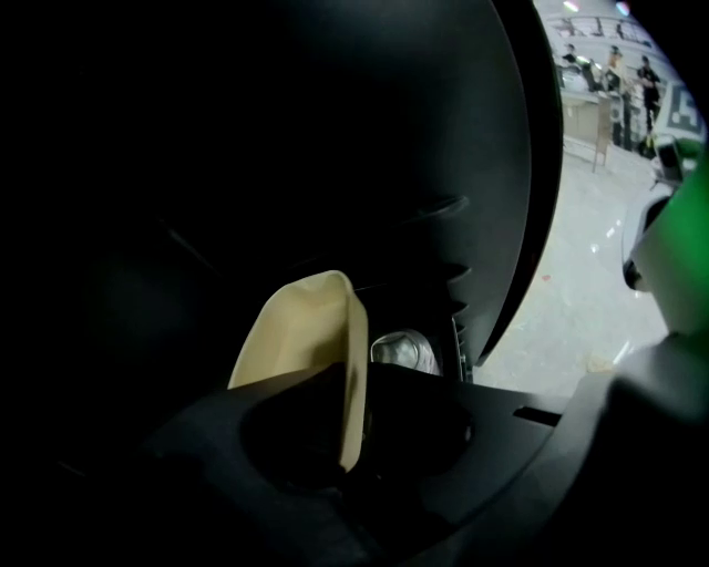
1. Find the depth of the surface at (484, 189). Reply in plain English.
87 millimeters from the camera.
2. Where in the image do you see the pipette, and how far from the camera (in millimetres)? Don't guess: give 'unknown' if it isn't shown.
unknown
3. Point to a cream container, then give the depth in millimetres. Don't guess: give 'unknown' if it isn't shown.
(299, 332), 152 millimeters
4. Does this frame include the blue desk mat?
no
